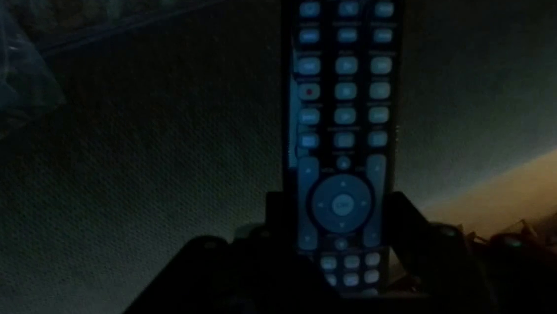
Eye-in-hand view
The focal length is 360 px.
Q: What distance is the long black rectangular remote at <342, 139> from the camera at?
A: 15 cm from the camera.
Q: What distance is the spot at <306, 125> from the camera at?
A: 14 cm from the camera.
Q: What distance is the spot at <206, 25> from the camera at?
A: 26 cm from the camera.
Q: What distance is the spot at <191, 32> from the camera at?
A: 25 cm from the camera.
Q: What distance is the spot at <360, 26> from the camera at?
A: 14 cm from the camera.
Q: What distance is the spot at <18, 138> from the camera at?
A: 21 cm from the camera.
